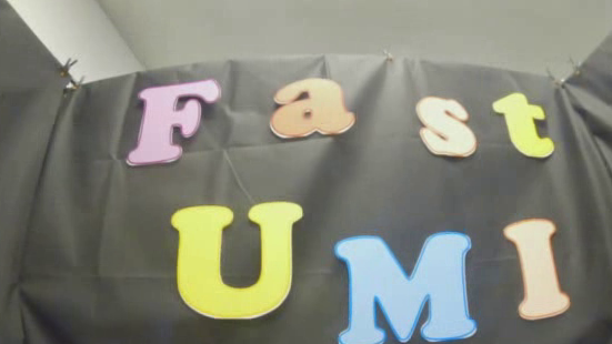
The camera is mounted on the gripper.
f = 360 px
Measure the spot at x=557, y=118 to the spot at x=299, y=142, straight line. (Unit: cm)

Around 98.2 centimetres.

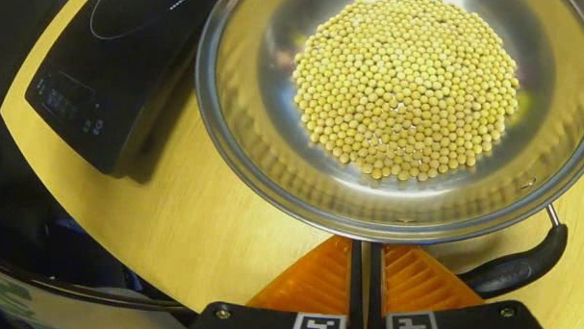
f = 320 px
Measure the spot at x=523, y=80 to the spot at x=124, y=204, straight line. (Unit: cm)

Around 35.5 centimetres.

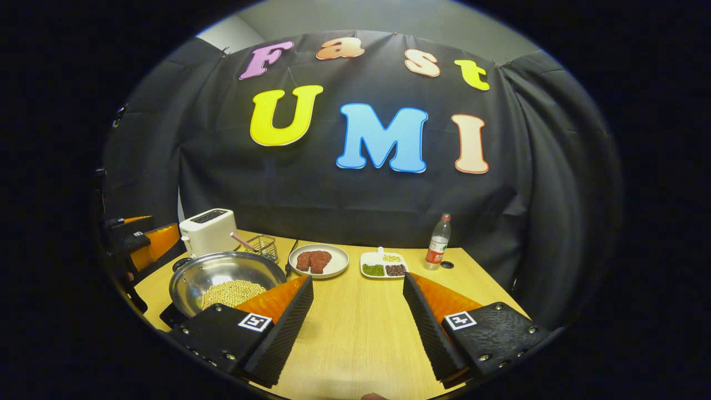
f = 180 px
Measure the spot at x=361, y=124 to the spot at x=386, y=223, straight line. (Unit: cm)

Around 46.0 centimetres.

